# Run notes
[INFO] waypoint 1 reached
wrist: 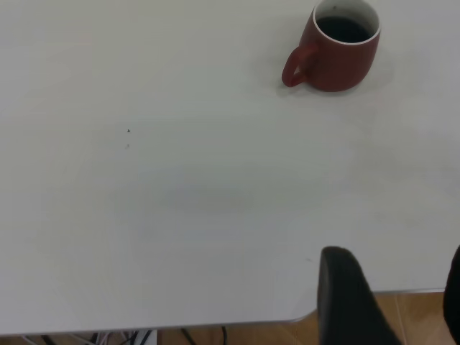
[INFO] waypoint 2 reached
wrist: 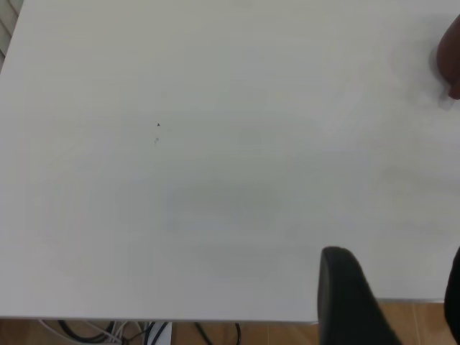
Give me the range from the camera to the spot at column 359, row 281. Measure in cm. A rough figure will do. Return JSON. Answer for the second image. {"result_cm": 10}
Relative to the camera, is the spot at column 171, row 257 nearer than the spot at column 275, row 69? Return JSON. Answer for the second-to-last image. {"result": true}
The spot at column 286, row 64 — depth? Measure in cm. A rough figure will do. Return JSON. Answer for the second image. {"result_cm": 60}
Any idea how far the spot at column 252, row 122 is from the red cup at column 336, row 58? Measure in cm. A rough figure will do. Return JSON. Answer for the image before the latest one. {"result_cm": 13}
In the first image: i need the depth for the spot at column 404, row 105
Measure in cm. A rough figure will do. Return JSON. {"result_cm": 58}
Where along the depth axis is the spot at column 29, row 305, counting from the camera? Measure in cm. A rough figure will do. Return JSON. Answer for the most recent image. {"result_cm": 47}
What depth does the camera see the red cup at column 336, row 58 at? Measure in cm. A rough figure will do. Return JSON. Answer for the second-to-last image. {"result_cm": 52}
